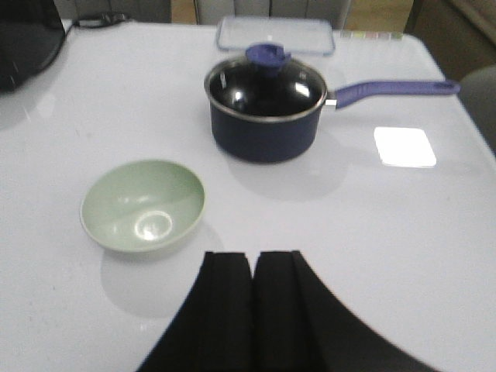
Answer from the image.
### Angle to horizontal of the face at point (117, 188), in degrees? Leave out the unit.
83

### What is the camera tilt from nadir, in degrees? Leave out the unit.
43

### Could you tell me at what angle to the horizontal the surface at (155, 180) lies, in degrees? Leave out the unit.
84

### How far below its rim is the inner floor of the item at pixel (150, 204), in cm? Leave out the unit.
5.3

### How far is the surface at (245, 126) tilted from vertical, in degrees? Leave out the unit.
9

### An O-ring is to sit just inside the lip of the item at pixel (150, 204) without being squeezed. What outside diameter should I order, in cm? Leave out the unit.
12.7

